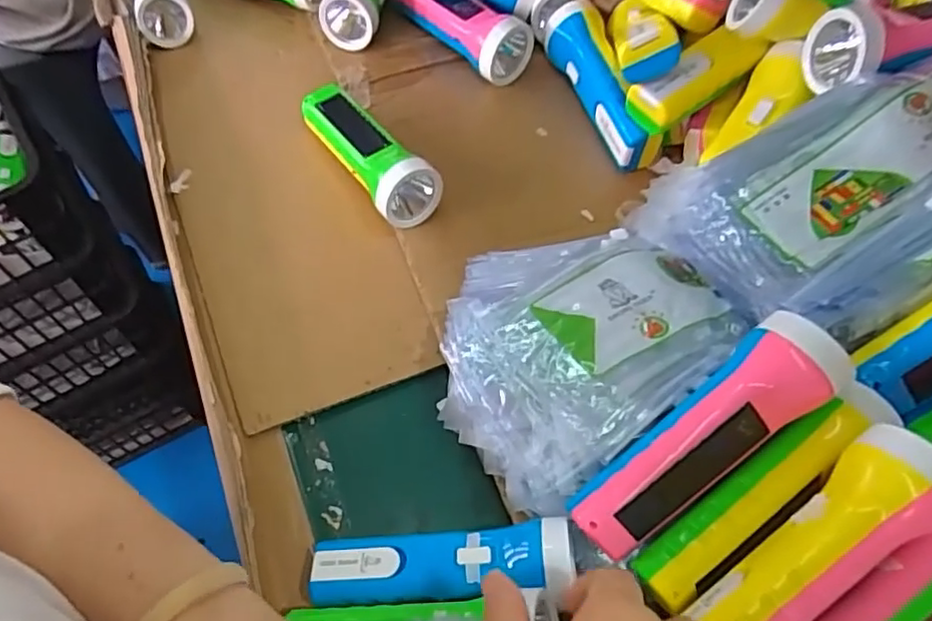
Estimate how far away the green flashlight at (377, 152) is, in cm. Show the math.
Endpoints: (319, 87), (429, 218)
Physical size ≈ 14.4 cm
Apparent size = sqrt((429 - 319)^2 + (218 - 87)^2) = 171 px
Focal length ≈ 630 px
Depth = focal length * physical size / apparent size = 630 * 14.4 / 171 = 53.1 cm
